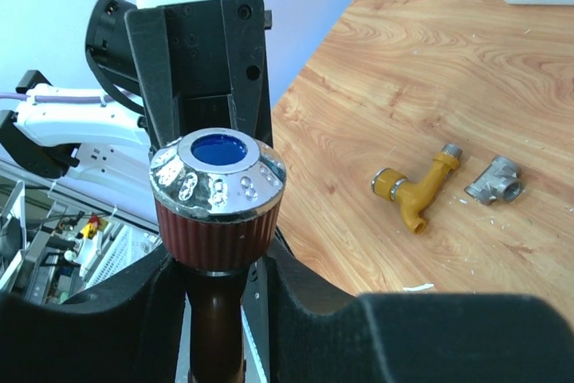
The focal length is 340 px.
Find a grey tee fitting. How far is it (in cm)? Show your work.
Position in the image: (496, 179)
Edge pixels: (484, 171), (512, 199)
Size in pixels = sqrt((512 - 484)**2 + (199 - 171)**2) = 40 px
Physical size ~ 3.7 cm
Depth = focal length * physical size / size in pixels = 340 * 3.7 / 40 = 31.4 cm
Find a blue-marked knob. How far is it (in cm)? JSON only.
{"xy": [218, 172], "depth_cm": 8.1}
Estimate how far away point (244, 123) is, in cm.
17.2
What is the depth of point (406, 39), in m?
0.556
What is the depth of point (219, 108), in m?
0.205
